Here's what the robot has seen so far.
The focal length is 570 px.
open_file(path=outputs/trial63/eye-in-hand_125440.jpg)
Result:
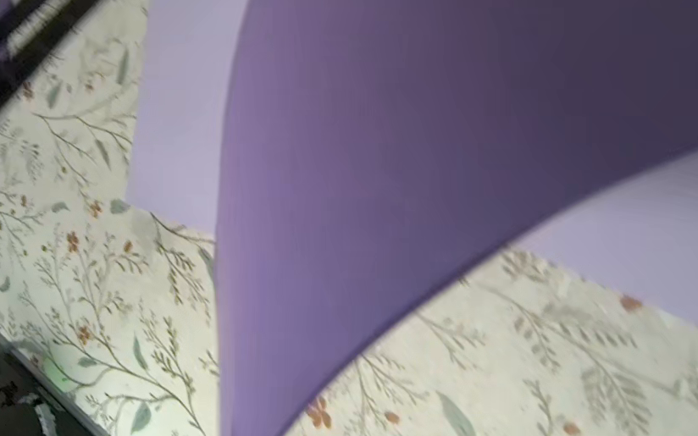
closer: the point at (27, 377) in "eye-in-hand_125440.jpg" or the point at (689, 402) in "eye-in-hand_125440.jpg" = the point at (689, 402) in "eye-in-hand_125440.jpg"
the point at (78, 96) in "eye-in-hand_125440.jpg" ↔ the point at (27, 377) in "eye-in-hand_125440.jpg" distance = 25.9cm
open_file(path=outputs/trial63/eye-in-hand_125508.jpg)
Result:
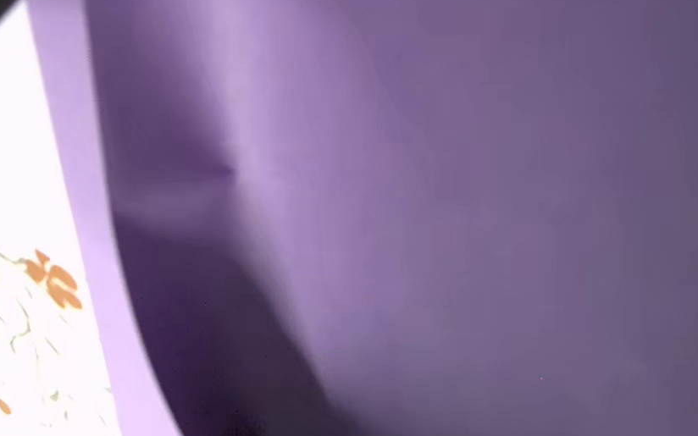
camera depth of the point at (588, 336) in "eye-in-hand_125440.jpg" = 27.8cm
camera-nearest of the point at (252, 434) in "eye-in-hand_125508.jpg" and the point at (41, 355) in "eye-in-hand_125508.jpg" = the point at (252, 434) in "eye-in-hand_125508.jpg"
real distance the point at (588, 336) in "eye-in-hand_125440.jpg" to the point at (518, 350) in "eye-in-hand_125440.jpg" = 3.1cm
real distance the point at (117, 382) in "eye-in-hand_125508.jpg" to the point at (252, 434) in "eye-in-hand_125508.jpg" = 3.5cm
